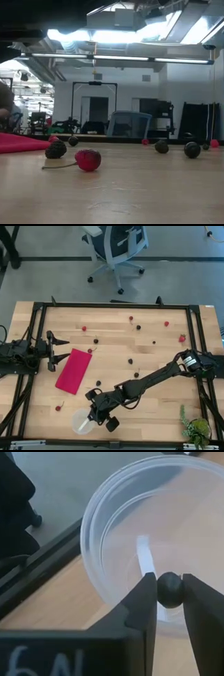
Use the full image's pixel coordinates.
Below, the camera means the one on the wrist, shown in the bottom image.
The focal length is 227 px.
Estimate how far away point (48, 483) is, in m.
1.17
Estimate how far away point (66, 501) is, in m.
1.12
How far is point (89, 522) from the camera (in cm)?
13.9
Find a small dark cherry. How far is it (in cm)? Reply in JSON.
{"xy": [169, 587], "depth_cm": 10.0}
